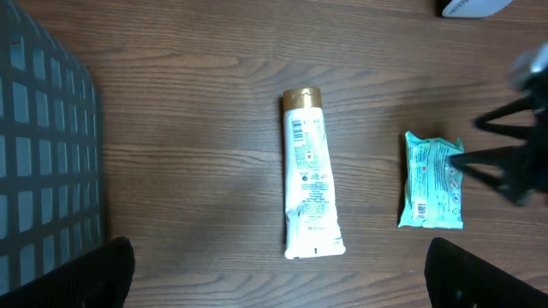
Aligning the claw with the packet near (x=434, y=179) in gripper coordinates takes 21.4 cm to the right and 12.0 cm down.
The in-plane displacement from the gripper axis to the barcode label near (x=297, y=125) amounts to 2.7 cm to the right and 4.2 cm down.
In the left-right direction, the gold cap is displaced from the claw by 3.4 cm to the right.
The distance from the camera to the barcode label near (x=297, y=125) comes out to 33.0 cm.
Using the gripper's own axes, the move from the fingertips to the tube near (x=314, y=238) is 4.9 cm to the right, 16.9 cm down and 19.0 cm forward.
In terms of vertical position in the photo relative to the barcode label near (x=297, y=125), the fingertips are further down.
